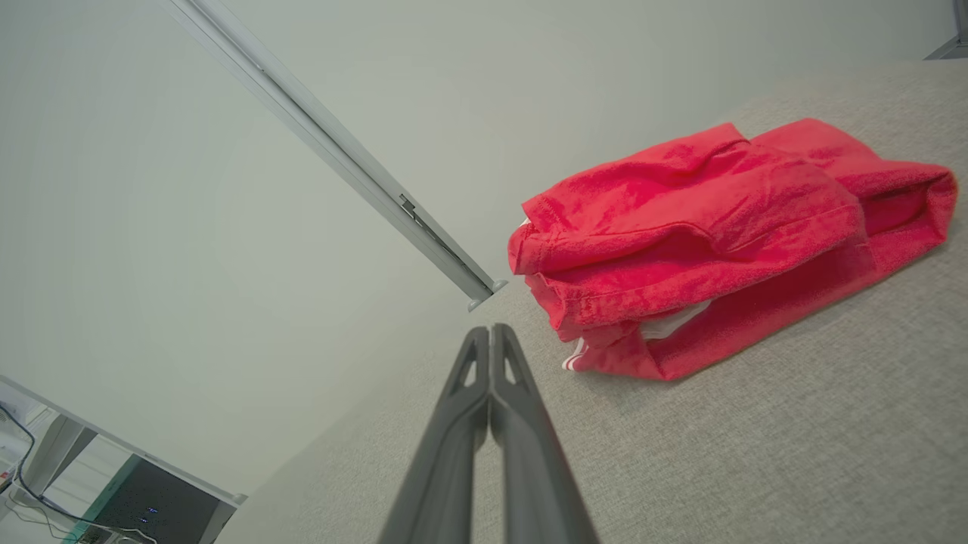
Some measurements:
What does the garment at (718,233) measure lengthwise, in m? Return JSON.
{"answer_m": 0.181}
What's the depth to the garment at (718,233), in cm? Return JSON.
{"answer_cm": 17.0}
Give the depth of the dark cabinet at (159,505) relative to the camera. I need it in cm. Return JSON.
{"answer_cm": 164.4}
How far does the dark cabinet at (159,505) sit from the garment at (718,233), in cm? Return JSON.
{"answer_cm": 237.3}
